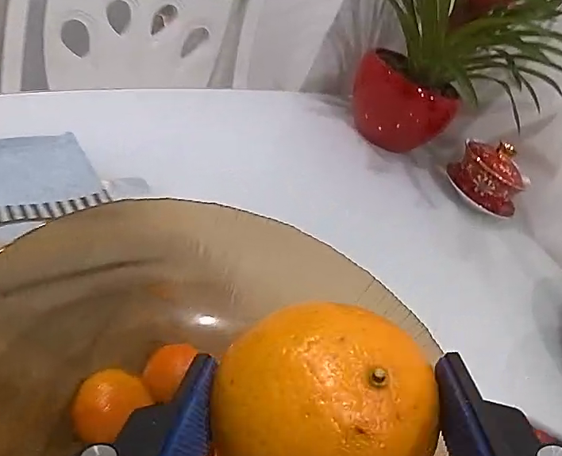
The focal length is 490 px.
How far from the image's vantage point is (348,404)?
0.299 ft

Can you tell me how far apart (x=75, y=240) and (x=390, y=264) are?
319 millimetres

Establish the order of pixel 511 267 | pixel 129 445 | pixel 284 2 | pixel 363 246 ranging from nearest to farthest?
pixel 129 445
pixel 363 246
pixel 511 267
pixel 284 2

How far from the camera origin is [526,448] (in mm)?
75

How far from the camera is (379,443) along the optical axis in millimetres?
90

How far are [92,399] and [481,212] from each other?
596 millimetres

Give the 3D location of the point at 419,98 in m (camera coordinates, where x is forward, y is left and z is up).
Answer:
(0.606, -0.178, 0.170)

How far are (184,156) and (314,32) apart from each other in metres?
0.336

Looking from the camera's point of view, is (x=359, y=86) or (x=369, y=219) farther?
(x=359, y=86)

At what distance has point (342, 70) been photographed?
744 millimetres

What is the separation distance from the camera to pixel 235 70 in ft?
2.330

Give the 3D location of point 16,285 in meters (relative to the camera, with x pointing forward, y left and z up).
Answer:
(0.221, 0.134, -0.028)

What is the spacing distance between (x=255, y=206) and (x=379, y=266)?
131 millimetres

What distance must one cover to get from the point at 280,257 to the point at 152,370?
0.355 feet

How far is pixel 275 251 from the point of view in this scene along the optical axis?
1.005ft

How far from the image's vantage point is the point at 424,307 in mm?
445

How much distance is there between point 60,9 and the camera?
0.507m

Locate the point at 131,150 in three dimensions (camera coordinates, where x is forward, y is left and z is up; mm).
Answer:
(453, 144, 75)

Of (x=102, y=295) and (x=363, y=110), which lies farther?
(x=363, y=110)

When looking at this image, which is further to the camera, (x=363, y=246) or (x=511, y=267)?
(x=511, y=267)

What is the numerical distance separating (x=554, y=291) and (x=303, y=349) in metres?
0.606

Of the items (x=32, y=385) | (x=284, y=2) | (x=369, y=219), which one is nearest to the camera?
(x=32, y=385)

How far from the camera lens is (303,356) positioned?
9.7 centimetres
